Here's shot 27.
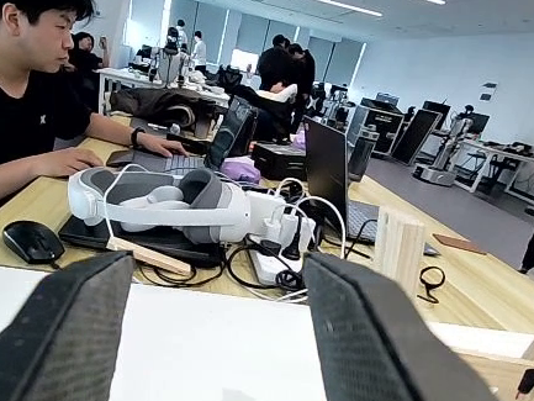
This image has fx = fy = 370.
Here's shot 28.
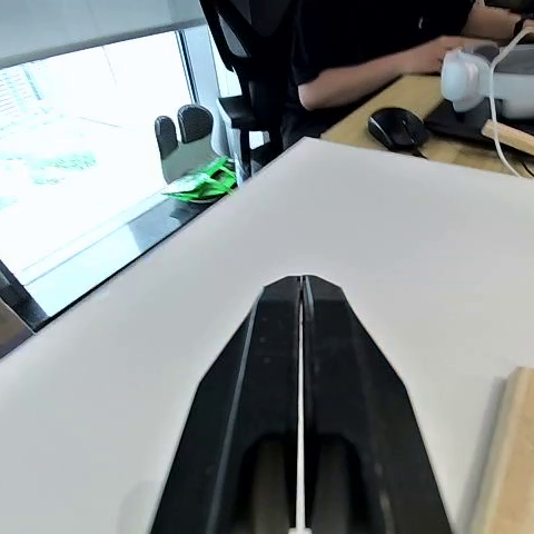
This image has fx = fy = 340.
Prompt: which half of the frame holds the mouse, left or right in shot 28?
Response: Right

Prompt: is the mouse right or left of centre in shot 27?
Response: Left

